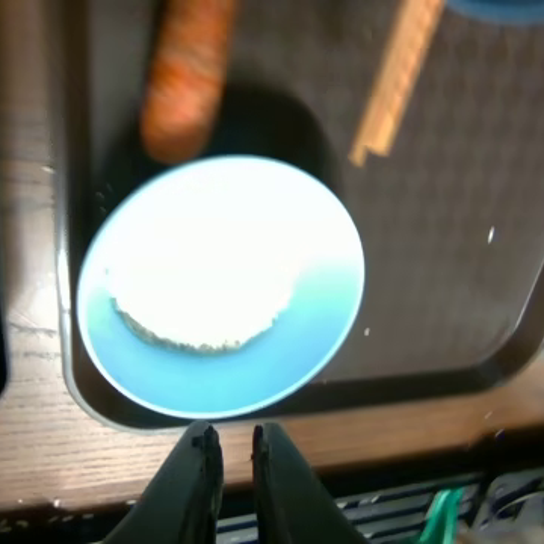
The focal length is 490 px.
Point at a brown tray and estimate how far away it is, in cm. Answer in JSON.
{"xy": [476, 206], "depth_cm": 27.2}
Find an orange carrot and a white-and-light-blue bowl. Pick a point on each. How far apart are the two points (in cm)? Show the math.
Orange carrot: at (188, 70), depth ≈ 17.7 cm
White-and-light-blue bowl: at (194, 386), depth ≈ 23.4 cm
Difference across the image ≈ 12.7 cm
Depth difference = 23.4 - 17.7 = 5.7 cm
Distance = sqrt(difference across the image^2 + depth difference^2) = sqrt(12.7^2 + 5.7^2) = 13.9 cm
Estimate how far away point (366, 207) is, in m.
0.254
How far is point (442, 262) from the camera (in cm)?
28.3
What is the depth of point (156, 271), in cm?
22.4
